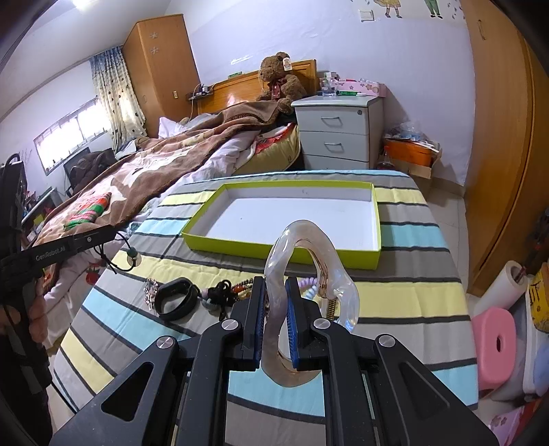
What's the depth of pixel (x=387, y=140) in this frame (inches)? It's roughly 39.7 in from the lens.
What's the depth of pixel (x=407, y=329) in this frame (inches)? It's roughly 6.4 in from the lens.
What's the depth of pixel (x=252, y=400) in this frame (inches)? It's roughly 5.7 in from the lens.
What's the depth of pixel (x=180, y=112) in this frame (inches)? It's roughly 73.2 in from the lens.
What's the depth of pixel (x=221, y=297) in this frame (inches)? It's roughly 8.8 in from the lens.
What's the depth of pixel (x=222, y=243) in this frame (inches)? It's roughly 10.9 in from the lens.
